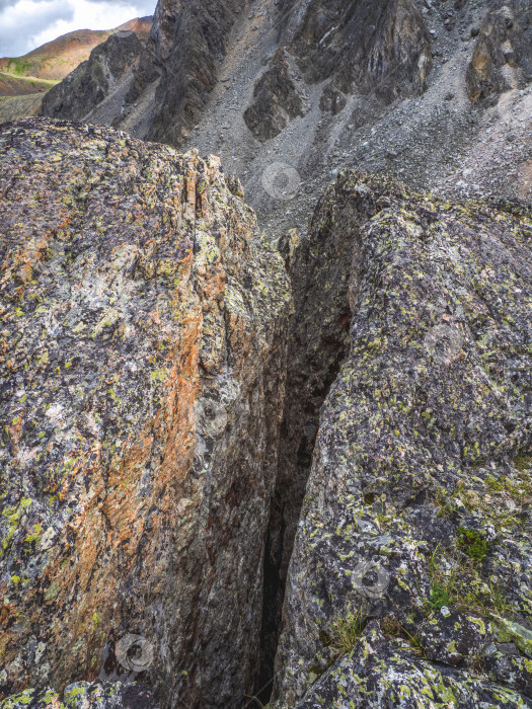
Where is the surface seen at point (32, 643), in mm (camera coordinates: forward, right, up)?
(4711, -2777, -3447)

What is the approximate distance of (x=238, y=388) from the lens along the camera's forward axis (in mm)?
8258

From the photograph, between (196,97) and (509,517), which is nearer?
(509,517)

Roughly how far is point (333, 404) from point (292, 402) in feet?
15.2

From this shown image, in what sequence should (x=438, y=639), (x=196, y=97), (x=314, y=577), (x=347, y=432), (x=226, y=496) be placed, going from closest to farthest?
(x=438, y=639) < (x=314, y=577) < (x=347, y=432) < (x=226, y=496) < (x=196, y=97)

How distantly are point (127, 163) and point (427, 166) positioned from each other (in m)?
37.8

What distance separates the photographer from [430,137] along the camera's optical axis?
40000 mm

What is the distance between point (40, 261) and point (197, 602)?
6.86 meters

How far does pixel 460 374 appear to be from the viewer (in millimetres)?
7012

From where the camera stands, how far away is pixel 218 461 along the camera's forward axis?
310 inches

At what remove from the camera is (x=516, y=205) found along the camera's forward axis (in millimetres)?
10070

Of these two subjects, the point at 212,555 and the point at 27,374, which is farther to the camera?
the point at 212,555

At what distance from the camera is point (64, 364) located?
6.09 m

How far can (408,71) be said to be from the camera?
44.9m

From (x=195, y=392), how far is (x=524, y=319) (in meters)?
6.54

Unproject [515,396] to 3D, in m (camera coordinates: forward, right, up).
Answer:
(7.03, 4.43, -0.75)

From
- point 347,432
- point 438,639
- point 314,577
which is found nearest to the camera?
point 438,639

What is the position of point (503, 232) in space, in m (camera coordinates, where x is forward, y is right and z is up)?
(9.25, 5.55, 2.86)

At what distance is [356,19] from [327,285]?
6147 cm

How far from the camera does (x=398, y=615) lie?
187 inches

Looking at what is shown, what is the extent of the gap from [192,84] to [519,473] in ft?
243

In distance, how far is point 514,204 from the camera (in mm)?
10094

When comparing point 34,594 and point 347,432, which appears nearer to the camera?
point 34,594
